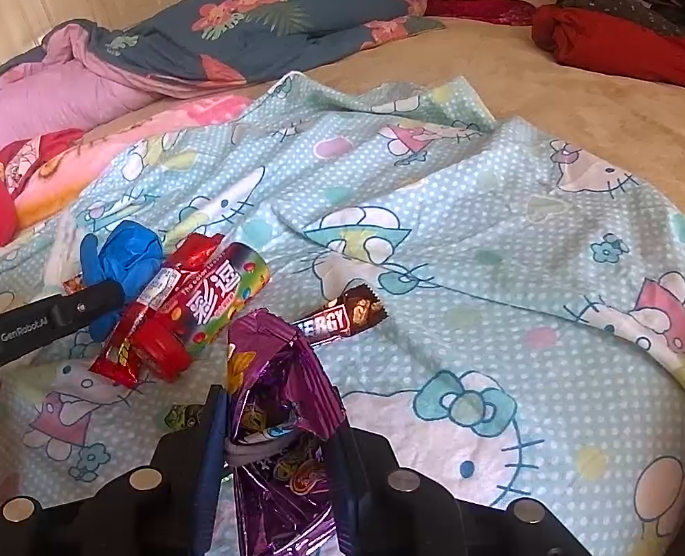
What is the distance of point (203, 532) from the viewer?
6.5 cm

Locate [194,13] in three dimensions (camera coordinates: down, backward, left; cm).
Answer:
(-64.5, -82.3, 32.7)

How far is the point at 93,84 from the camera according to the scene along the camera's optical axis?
2.817 feet

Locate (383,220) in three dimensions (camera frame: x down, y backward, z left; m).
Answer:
(-0.039, -0.283, -0.028)

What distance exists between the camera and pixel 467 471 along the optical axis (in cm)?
14.8

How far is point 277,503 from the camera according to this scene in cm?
10.2

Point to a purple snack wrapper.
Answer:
(284,395)

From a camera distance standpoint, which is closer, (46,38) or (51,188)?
(51,188)

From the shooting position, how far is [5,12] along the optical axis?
4.860 feet

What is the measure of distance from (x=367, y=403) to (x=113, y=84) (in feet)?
3.396

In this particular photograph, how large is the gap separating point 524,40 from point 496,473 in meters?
0.873

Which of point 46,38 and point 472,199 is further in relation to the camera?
point 46,38

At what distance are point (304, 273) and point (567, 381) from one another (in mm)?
167

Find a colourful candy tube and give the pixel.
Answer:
[222,298]

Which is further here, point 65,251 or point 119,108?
point 119,108

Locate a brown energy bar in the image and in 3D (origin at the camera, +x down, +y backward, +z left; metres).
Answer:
(339,319), at (0.021, -0.216, 0.001)

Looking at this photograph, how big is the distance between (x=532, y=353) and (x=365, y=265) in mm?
115

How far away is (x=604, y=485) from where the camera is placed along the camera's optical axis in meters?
0.133

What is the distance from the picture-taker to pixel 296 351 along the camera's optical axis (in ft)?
0.390

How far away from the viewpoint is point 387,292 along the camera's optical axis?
24.0 centimetres
